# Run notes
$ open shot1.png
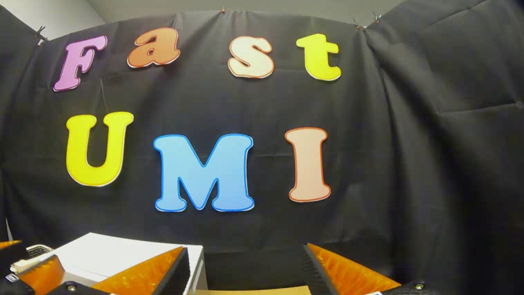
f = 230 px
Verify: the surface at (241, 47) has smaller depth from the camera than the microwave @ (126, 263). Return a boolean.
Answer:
false
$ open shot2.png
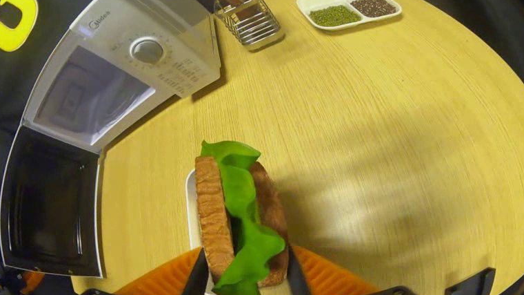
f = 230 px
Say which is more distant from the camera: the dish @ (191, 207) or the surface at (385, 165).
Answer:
dish @ (191, 207)
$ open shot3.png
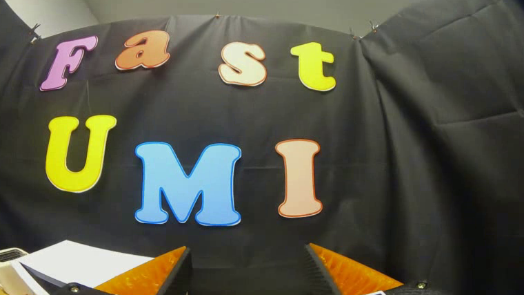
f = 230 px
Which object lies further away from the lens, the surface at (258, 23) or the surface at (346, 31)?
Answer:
surface at (346, 31)
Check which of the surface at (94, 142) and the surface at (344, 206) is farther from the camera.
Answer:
surface at (344, 206)
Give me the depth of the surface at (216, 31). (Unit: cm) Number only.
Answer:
79.0
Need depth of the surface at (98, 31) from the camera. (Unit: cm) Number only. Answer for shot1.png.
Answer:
67.0
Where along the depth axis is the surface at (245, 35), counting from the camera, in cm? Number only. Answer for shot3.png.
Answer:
81.9
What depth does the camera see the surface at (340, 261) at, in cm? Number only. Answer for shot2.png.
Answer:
16.5
